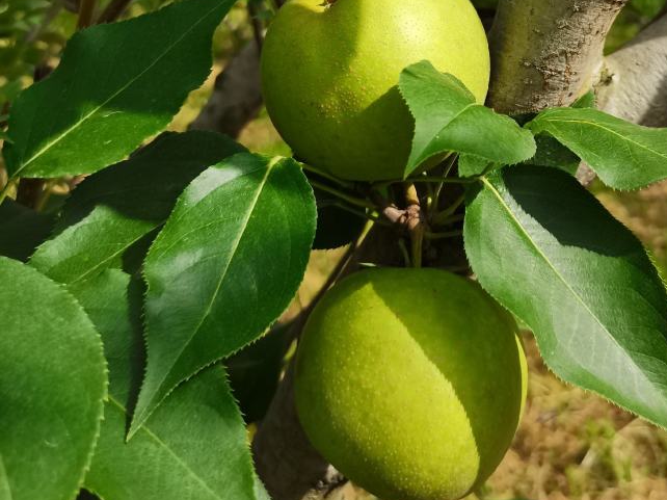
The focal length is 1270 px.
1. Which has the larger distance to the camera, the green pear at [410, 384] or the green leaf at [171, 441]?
The green pear.
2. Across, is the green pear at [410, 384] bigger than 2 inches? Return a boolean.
True
